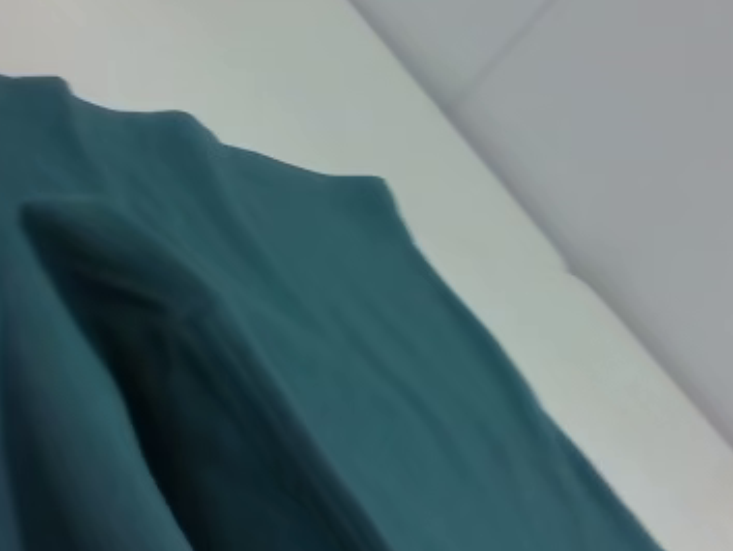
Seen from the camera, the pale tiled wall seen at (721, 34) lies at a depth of 97.2 cm.
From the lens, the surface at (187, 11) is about 78.6 cm away.
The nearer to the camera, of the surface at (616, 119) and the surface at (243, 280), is the surface at (243, 280).
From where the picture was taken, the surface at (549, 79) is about 104.9 cm away.
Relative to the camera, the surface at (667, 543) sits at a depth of 67.5 cm.
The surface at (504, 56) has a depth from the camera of 107.4 cm.
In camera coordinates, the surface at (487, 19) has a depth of 108.7 cm.
